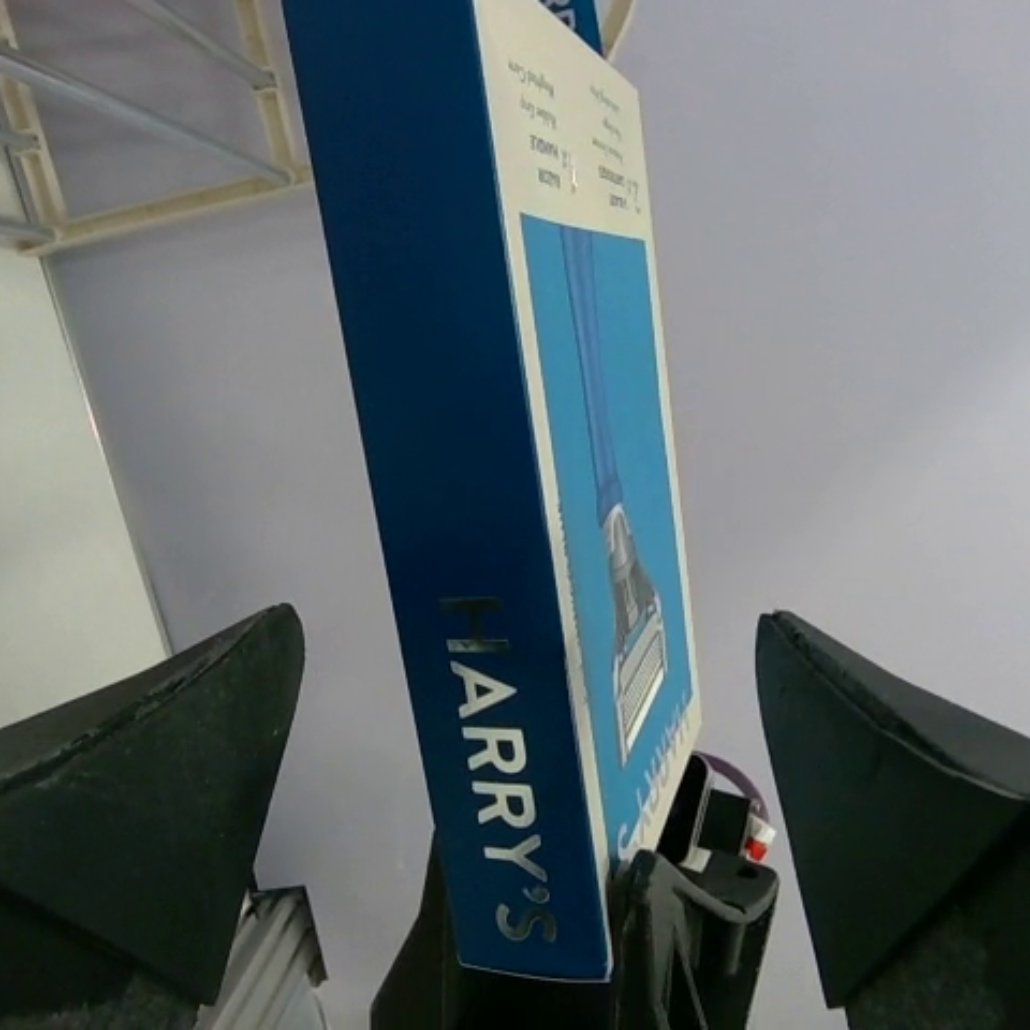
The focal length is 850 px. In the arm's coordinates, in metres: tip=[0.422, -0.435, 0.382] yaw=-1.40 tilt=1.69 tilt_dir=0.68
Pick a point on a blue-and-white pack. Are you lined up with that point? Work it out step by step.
Blue-and-white pack: pixel (475, 138)
Spot straight below the gripper: (532, 621)
Offset right in the image ≈ -0.078 m
Offset up in the image ≈ 0.006 m
Image right, in the arm's axes = (cos(yaw), sin(yaw)) = (cos(-1.40), sin(-1.40)) = (0.170, -0.985)
Image up, in the arm's axes = (-sin(yaw), cos(yaw)) = (0.985, 0.170)
Move = offset right · image right + offset up · image up = -0.078 · (0.170, -0.985) + 0.006 · (0.985, 0.170) = (-0.007, 0.078) m
Target = tip + move = (0.422, -0.435) + (-0.007, 0.078) = (0.415, -0.357) m
Length of the move = √((-0.007)² + 0.078²) = 0.078 m
Lined up (within 0.02 m)? 0.078 ≥ 0.02, so no
